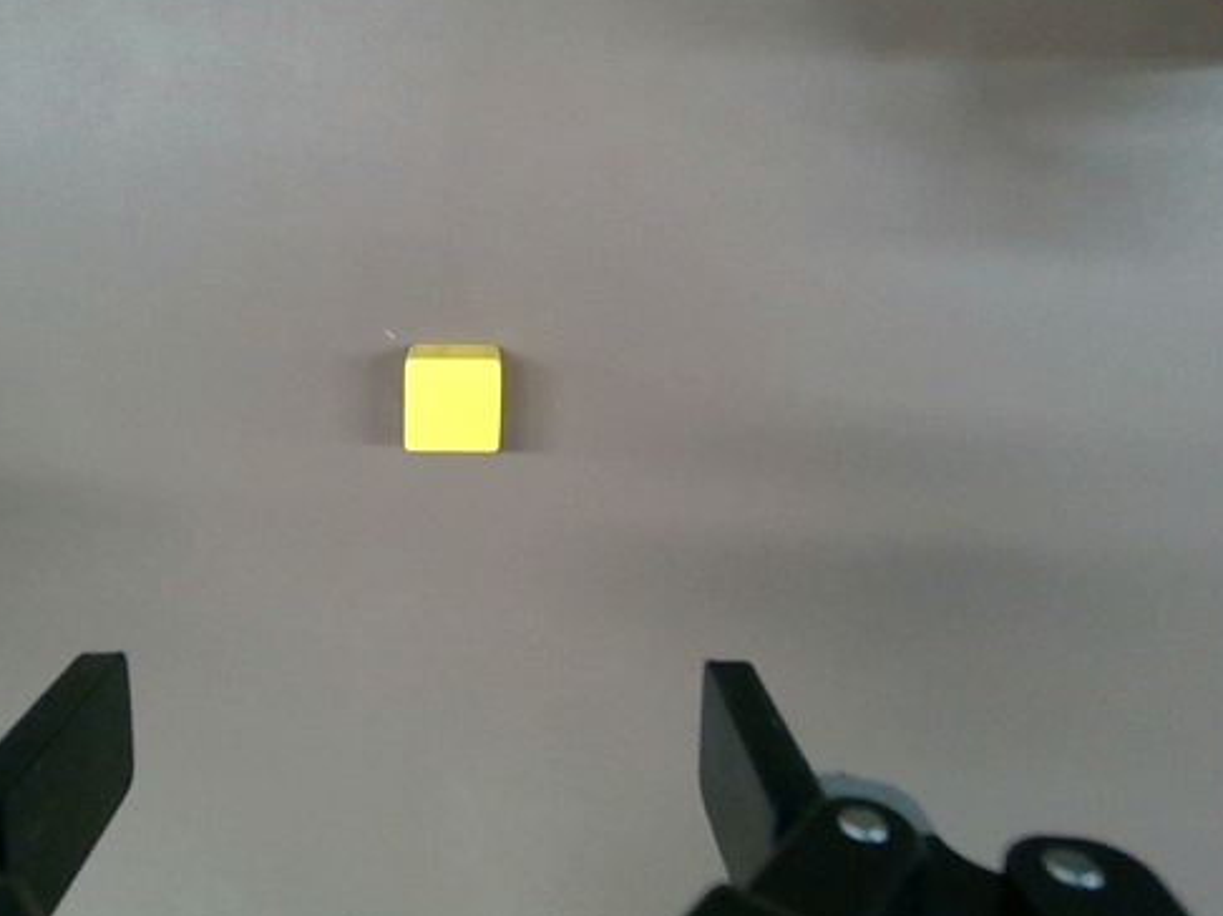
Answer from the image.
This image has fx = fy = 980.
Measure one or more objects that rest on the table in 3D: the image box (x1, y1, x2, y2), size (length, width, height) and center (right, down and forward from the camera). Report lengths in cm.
- yellow cube: [403, 345, 503, 453], [5.0, 4.9, 5.2], [-8.5, -3.5, 52.2] cm

